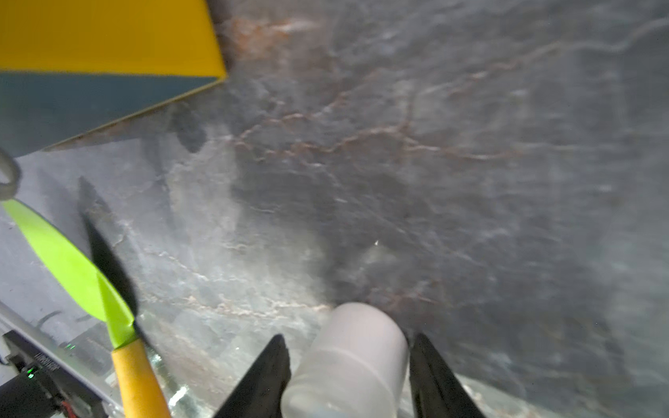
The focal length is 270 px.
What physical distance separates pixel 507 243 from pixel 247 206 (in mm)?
90

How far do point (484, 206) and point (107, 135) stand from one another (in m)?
0.164

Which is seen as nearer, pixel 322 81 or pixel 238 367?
pixel 322 81

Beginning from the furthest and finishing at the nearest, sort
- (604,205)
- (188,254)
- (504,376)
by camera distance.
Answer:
(188,254)
(504,376)
(604,205)

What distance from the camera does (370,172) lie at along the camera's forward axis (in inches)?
3.14

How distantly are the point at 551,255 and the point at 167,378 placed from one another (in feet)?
0.829

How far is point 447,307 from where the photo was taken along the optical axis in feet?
0.278

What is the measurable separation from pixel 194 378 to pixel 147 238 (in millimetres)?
100

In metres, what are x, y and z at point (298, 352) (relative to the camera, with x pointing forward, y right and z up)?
(0.127, -0.016, -0.062)

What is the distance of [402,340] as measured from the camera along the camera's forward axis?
9.5 centimetres

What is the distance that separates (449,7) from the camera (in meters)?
0.058

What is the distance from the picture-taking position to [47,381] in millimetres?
336

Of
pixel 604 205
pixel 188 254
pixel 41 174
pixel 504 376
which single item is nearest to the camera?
pixel 604 205

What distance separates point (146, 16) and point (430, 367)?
0.113 m

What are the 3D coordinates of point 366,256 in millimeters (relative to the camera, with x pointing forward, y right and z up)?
(91, 11, -15)

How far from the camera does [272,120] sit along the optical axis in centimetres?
8.8

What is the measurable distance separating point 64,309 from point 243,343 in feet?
0.746

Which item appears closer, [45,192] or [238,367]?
[238,367]

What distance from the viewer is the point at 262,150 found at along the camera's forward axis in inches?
3.71

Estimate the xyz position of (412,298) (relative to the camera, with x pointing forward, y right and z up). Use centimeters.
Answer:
(8.9, 2.6, -2.8)

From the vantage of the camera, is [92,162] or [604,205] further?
[92,162]

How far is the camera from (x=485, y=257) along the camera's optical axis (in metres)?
0.074

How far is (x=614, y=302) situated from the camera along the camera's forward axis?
64mm
